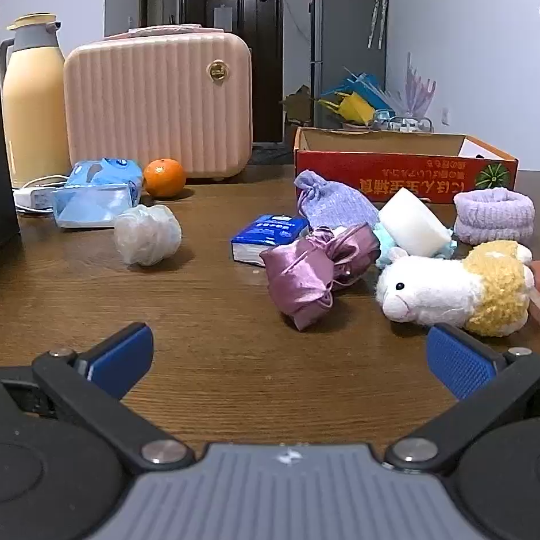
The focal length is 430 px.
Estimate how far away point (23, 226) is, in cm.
49.7
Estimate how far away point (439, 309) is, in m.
0.287
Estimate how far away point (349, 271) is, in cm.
35.3
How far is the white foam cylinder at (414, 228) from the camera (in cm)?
35.0
